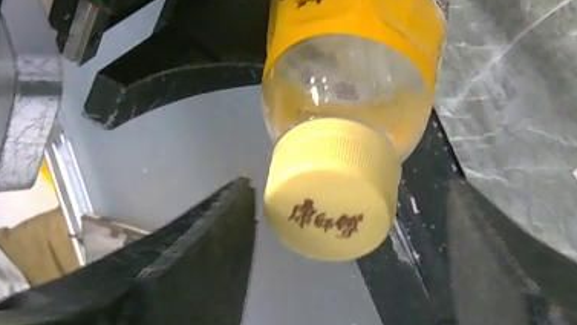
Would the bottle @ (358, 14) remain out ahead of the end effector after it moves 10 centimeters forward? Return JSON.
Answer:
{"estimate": false}
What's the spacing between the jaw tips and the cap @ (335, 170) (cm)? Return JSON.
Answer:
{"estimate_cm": 2.5}
